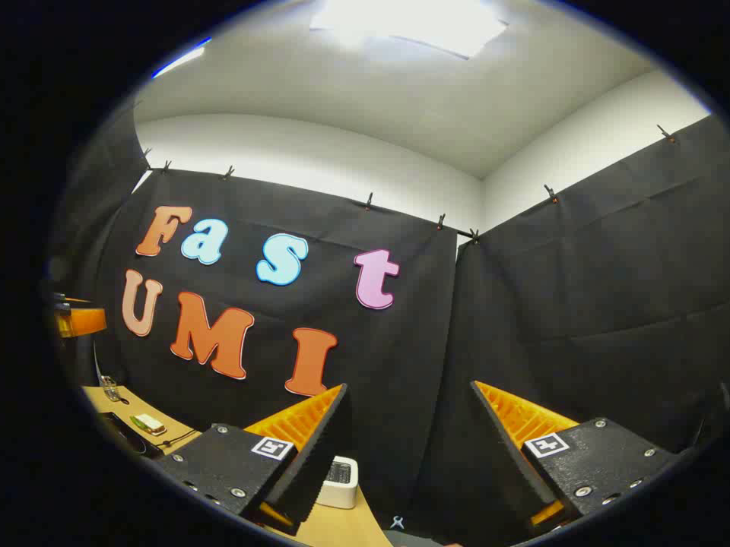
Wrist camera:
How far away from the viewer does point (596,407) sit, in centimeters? Roughly 30.4 centimeters.
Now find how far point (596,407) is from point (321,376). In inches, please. Roughly 32.5 inches.
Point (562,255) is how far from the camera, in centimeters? Roughly 58.7 centimeters.
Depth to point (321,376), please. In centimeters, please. Roughly 76.4 centimeters.
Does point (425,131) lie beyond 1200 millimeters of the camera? Yes.
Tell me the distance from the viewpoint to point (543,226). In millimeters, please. Roughly 698 millimeters.
